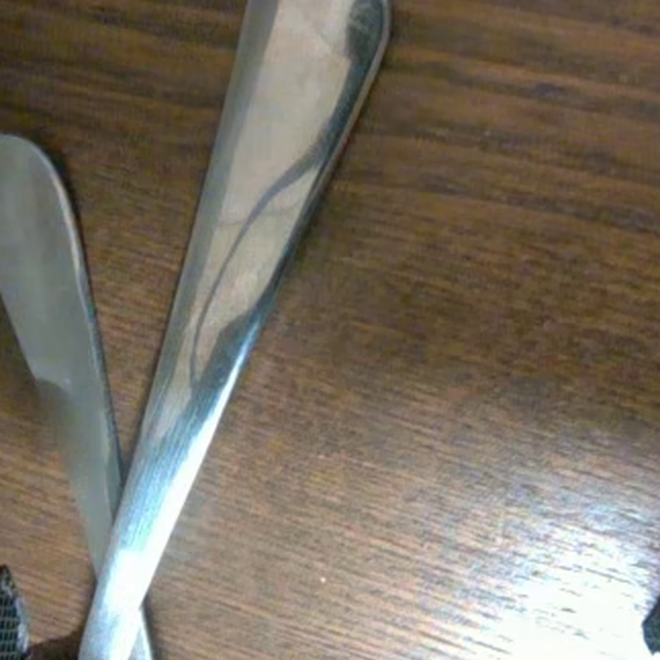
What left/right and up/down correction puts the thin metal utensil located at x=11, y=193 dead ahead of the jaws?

The move is 5.0 cm to the left and 5.3 cm up.

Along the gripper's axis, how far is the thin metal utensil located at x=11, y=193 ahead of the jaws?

Approximately 2.9 cm.

